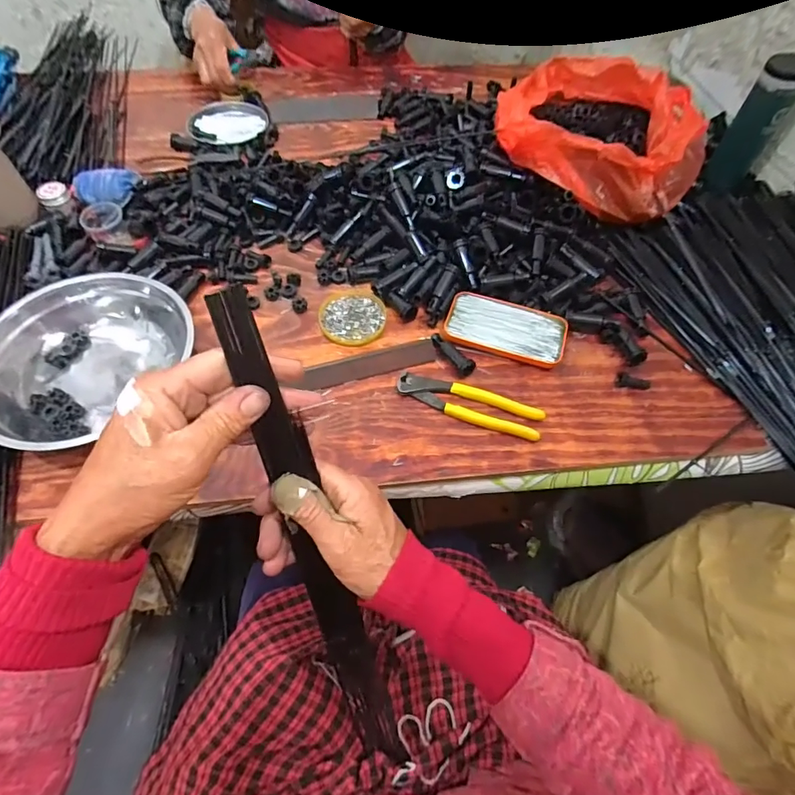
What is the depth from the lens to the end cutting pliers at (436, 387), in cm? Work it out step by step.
Edge pixels: (396, 385), (539, 434)
Real span parallel to the image plane ≈ 17.0 cm
Span in the image = √((539 − 396)² + (434 − 385)²) = 151 px
Focal length ≈ 460 px
Depth = focal length × real span ÷ span in the image = 460 × 17.0 ÷ 151 = 51.8 cm
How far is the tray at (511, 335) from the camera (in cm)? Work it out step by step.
Edge pixels: (447, 313), (564, 345)
Real span parallel to the image plane ≈ 15.1 cm
Span in the image = √((564 − 447)² + (345 − 313)²) = 121 px
Depth = focal length × real span ÷ span in the image = 460 × 15.1 ÷ 121 = 57.4 cm
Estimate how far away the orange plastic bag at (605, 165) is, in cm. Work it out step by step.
Edge pixels: (495, 134), (706, 134)
Real span parallel to the image plane ≈ 30.2 cm
Span in the image = 706 − 495 = 211 px
Depth = focal length × real span ÷ span in the image = 460 × 30.2 ÷ 211 = 65.8 cm
